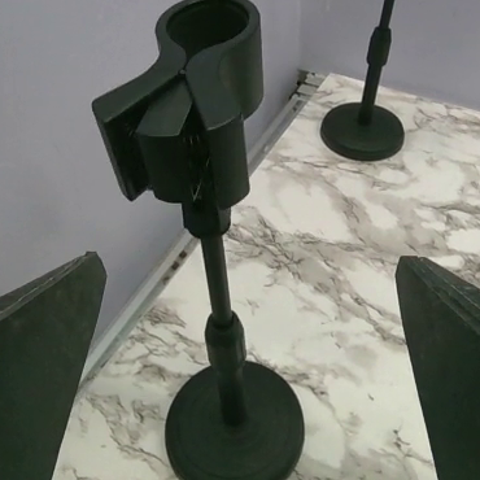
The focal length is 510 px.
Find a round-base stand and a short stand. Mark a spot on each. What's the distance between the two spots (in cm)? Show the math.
Round-base stand: at (227, 465), depth ≈ 37.3 cm
Short stand: at (236, 419), depth ≈ 38.3 cm
Gap in the image plane ≈ 3.0 cm
Depth gap = 38.3 - 37.3 = 1.0 cm
Total distance = sqrt(gap in the image plane^2 + depth gap^2) = sqrt(3.0^2 + 1.0^2) = 3.2 cm
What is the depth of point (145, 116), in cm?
16.9
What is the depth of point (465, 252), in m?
0.543
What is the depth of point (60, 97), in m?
0.357
